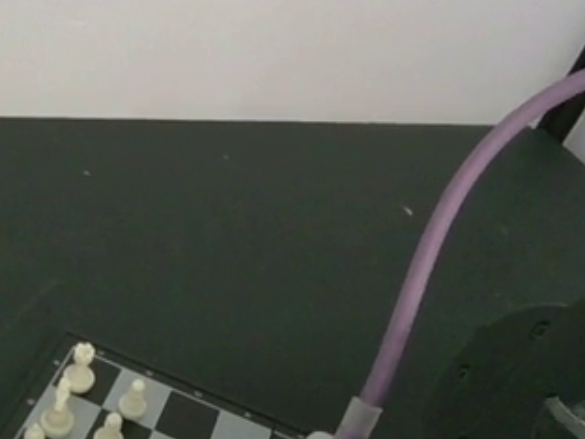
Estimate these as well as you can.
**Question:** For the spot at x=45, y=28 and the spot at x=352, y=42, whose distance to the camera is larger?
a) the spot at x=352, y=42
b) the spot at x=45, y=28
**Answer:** a

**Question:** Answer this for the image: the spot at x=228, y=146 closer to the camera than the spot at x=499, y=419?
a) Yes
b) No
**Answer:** b

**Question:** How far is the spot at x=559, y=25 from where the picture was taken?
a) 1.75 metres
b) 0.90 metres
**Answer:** b

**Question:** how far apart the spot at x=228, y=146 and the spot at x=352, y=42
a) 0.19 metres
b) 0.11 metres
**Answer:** a

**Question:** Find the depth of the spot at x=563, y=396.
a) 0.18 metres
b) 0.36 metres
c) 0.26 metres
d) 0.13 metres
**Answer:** a

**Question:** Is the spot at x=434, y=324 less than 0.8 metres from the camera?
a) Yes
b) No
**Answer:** a

